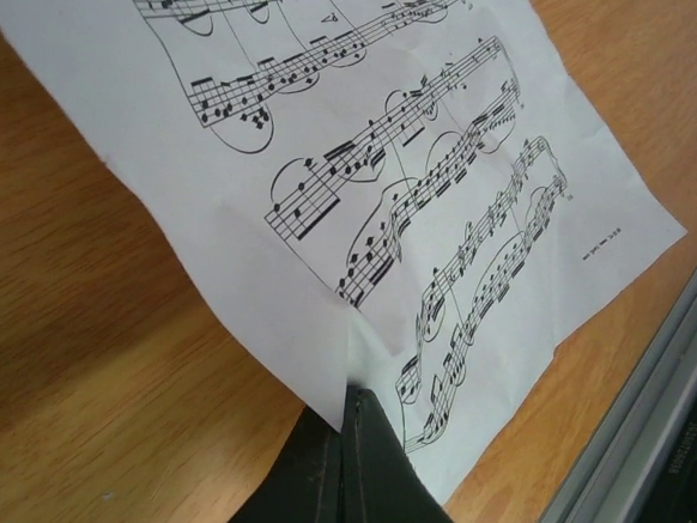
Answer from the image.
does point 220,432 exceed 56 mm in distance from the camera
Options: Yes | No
Yes
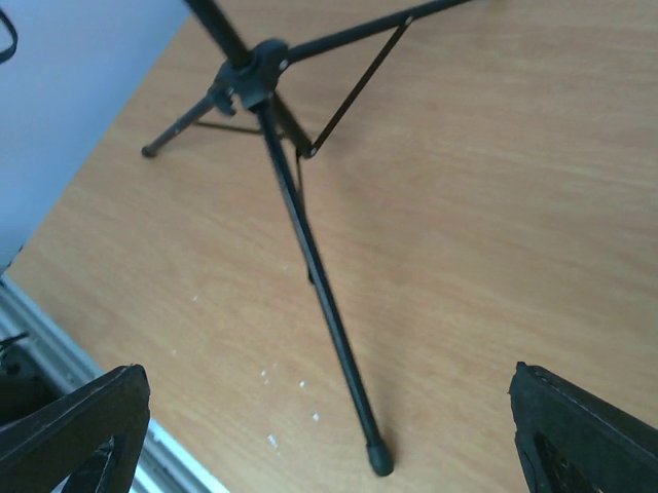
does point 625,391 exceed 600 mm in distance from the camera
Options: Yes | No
No
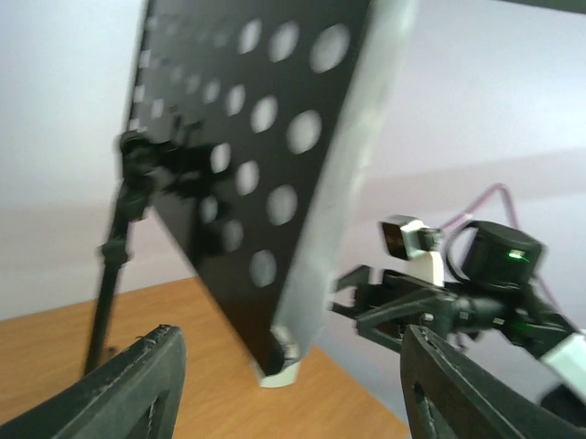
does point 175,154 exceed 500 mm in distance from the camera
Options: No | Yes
No
